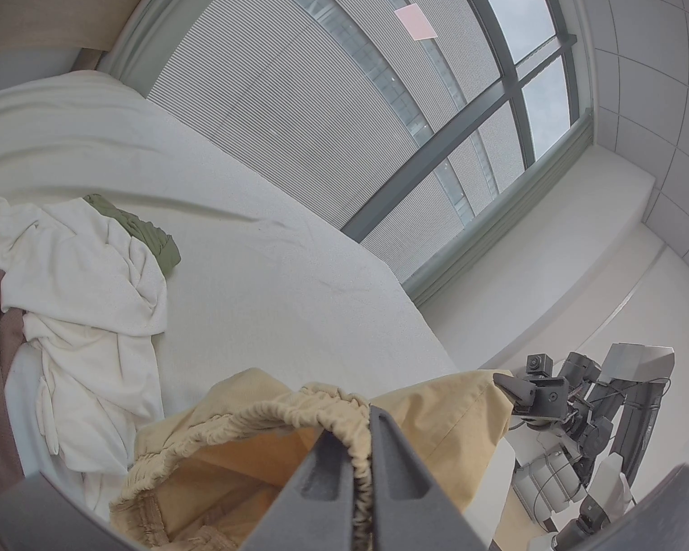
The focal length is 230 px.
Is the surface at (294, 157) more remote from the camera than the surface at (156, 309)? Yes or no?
yes
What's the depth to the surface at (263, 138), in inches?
40.5
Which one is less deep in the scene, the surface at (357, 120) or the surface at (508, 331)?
surface at (357, 120)
